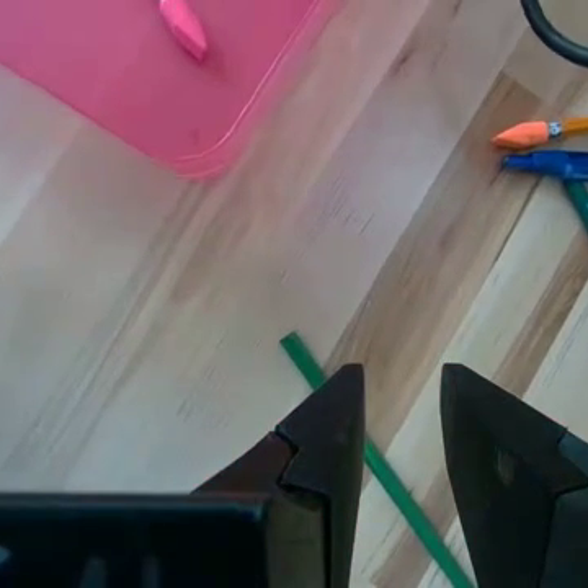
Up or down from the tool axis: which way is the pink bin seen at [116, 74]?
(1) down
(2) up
2
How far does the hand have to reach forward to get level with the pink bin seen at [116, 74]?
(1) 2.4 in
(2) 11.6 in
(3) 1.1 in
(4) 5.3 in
4
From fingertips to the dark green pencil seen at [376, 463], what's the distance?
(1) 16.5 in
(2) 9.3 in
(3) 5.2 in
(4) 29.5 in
3
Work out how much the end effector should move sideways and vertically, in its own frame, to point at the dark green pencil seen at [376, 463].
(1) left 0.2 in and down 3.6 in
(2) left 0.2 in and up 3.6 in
1
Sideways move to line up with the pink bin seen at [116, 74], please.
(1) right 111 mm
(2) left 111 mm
2
